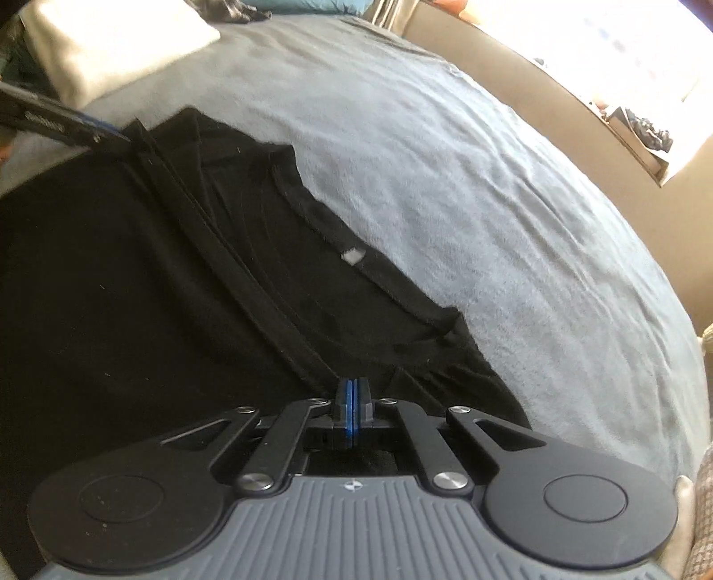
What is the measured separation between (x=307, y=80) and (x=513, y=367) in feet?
1.319

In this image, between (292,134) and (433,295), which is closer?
(433,295)

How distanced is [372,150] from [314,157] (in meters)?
0.068

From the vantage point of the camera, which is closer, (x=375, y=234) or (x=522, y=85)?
(x=375, y=234)

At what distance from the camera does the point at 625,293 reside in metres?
0.376

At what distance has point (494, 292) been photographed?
0.844ft

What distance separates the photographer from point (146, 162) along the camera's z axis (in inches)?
8.08

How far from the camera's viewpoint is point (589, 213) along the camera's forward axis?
474mm

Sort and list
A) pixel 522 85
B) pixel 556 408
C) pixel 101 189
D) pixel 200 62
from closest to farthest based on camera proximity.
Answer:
1. pixel 101 189
2. pixel 556 408
3. pixel 200 62
4. pixel 522 85

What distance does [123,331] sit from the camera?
0.488 ft

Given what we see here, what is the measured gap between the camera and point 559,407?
0.220 m

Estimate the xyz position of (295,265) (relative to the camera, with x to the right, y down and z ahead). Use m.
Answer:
(-0.036, -0.024, 0.205)

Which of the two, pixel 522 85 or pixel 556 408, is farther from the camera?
pixel 522 85

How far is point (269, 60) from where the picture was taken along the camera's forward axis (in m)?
0.370

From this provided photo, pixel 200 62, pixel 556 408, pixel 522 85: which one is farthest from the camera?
pixel 522 85

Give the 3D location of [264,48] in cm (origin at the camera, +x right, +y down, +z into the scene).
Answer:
(-13.9, -39.6, 39.2)

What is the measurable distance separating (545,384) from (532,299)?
83 mm

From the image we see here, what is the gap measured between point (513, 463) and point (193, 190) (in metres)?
0.240

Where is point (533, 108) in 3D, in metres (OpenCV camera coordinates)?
(0.761, -0.831, 1.089)

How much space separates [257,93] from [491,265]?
30.1cm

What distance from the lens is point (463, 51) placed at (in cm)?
112.5

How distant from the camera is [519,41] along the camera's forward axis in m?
1.100

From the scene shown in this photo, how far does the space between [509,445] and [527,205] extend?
384mm
